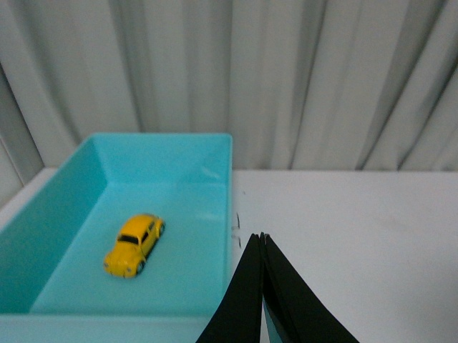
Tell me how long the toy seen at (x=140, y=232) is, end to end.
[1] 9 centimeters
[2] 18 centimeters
1
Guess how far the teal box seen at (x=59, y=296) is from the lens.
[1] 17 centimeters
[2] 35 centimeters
2
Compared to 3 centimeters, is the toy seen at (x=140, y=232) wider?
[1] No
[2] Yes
2
